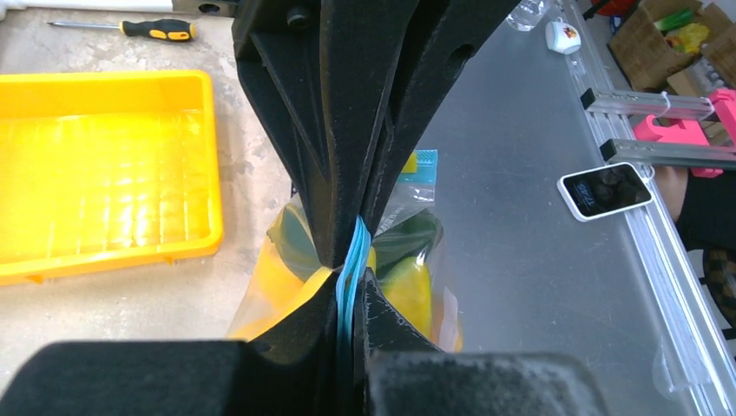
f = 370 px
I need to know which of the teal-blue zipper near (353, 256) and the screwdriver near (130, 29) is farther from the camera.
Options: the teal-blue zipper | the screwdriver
the screwdriver
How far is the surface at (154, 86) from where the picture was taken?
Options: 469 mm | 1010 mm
469 mm
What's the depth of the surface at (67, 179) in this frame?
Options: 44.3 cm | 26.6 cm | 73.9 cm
44.3 cm
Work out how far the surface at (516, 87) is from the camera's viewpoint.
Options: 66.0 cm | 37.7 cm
66.0 cm
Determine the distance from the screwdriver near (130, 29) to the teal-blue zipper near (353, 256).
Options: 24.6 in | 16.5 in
24.6 in
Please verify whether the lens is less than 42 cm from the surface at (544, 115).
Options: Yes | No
No
